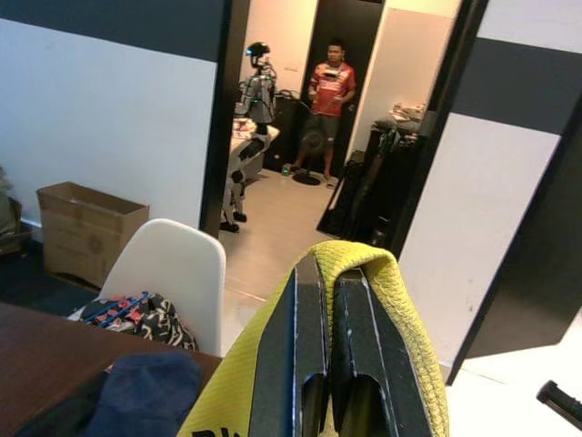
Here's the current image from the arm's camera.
More than 86 centimeters between the camera and the spot at pixel (416, 207)? Answer yes or no.
Answer:
yes
Would the spot at pixel (52, 411) be farther from the viewpoint than the spot at pixel (110, 314)? Answer yes or no.
Answer:
no
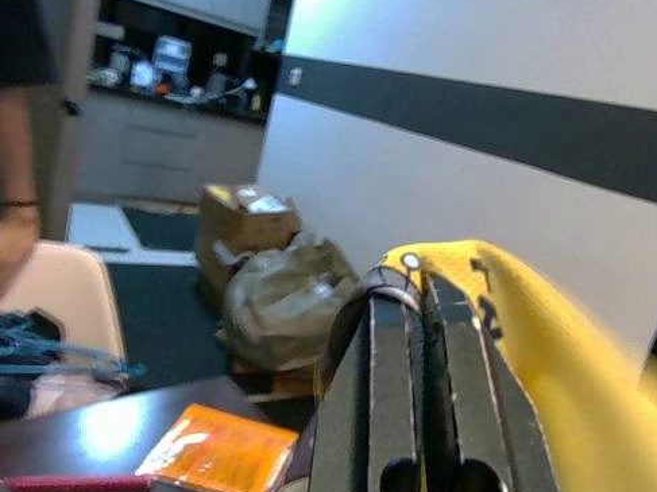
More than 5 centimeters between the camera and the spot at pixel (574, 334)? Answer yes or no.
Answer:
yes
Would the spot at pixel (358, 349) be farther from the viewpoint than the spot at pixel (240, 453)? Answer yes or no.
Answer:
no
